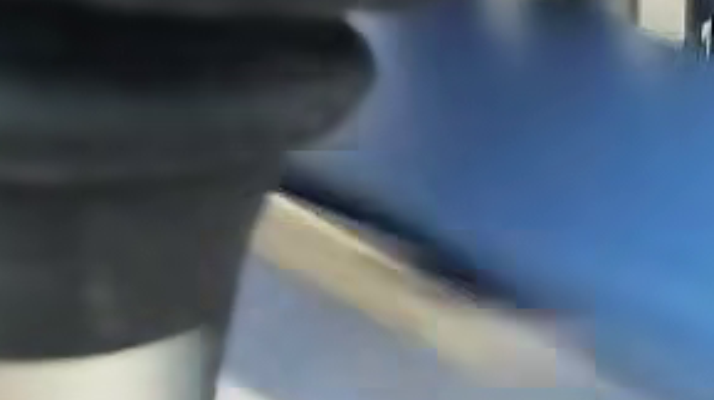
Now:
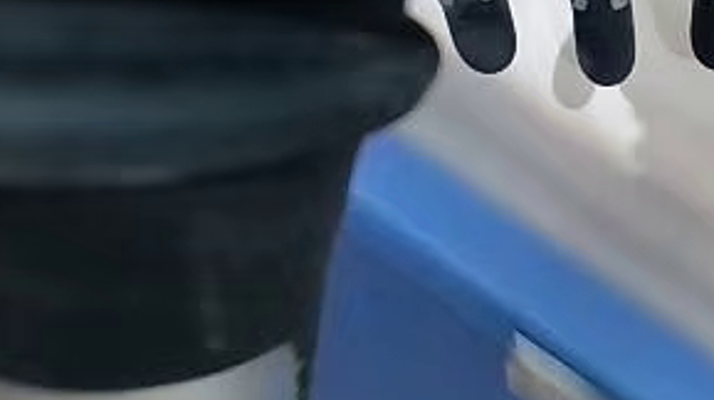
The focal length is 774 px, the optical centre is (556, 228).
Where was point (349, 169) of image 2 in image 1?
on the gripper
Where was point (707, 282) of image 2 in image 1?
out of view
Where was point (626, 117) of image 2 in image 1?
out of view
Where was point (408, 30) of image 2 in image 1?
on the gripper
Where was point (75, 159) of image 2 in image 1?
on the gripper
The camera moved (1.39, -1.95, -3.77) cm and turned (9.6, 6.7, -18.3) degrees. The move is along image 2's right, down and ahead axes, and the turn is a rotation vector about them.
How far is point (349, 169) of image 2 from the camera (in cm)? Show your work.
Same point in image 1: it moves with the camera, so can't triangulate
Estimated depth ≈ 6.5 cm
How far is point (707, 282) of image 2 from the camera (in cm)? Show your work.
Same point in image 1: out of view, so can't triangulate
Estimated depth ≈ 23.7 cm
